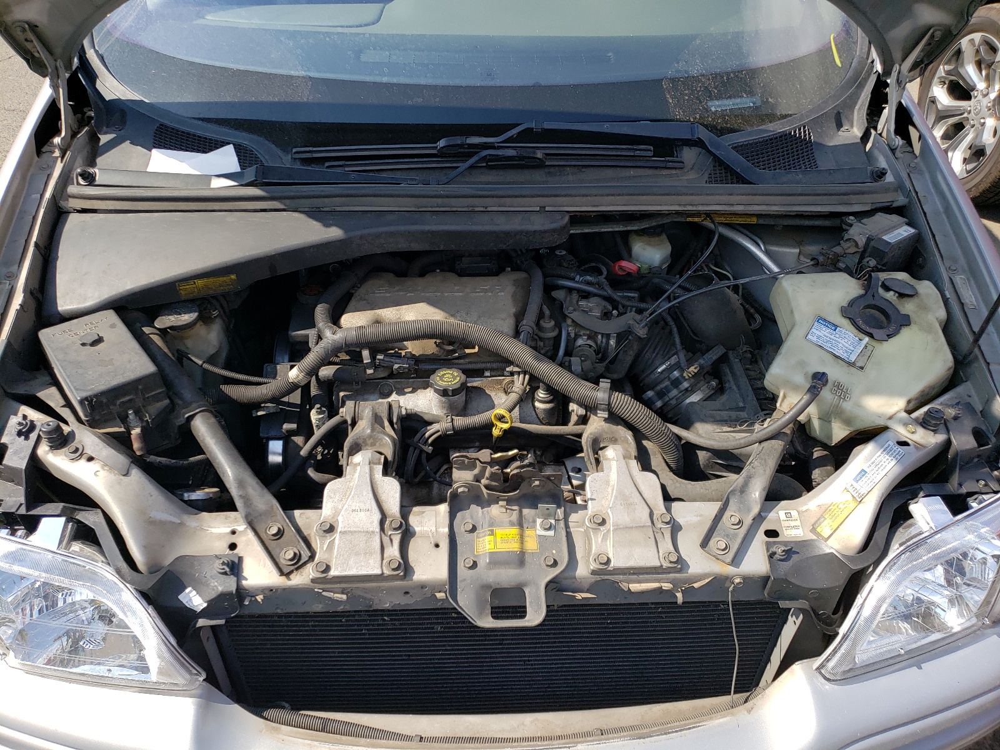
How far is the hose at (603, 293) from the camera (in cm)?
118.8
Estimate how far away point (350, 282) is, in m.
1.19
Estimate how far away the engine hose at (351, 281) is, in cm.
121.3
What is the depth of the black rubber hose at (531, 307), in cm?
120.0
